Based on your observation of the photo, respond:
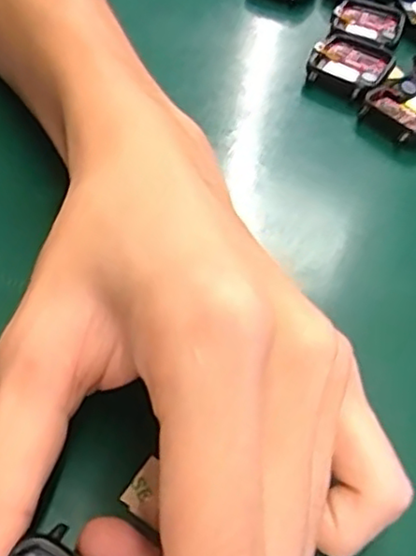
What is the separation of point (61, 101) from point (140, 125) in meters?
0.037

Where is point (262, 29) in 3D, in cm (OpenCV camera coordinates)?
(3.2, -15.0, 38.7)

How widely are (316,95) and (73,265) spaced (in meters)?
0.204

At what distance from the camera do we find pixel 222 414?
13.0cm

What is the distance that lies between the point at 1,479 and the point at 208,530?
0.170 feet

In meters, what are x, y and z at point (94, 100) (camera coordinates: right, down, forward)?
(-0.038, -0.059, 0.211)

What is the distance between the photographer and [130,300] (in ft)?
0.498

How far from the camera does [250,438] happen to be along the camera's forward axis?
131 mm

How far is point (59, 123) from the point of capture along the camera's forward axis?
0.732 ft

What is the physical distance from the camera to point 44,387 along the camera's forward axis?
0.512ft

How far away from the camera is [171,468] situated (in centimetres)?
13.1

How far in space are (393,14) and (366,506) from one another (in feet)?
0.982

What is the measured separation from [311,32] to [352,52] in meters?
0.051

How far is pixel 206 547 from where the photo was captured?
0.126 metres

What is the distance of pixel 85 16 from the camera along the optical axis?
0.800 feet

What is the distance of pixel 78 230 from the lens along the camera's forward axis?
176 mm

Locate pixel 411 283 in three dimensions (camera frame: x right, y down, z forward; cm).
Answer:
(8.0, 0.1, 27.1)

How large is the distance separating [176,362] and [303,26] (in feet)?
1.006
